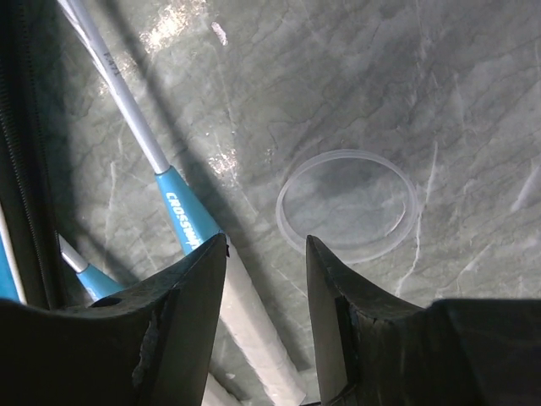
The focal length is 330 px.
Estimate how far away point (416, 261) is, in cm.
18.6
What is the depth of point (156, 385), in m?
0.069
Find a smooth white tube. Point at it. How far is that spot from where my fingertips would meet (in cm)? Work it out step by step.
Where the fingertips would meet: pixel (264, 242), depth: about 14.9 cm
Smooth white tube: pixel (243, 313), depth: about 18.7 cm
Ahead = object depth - fingertip depth = 18.7 - 14.9 = 3.8 cm
Right of the fingertips: about -1.4 cm
Down from the fingertips: about 4.5 cm
Straight-line distance = sqrt(ahead^2 + right^2 + down^2) = sqrt(3.8^2 + (-1.4)^2 + 4.5^2) = 6.1 cm
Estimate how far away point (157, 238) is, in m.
0.191
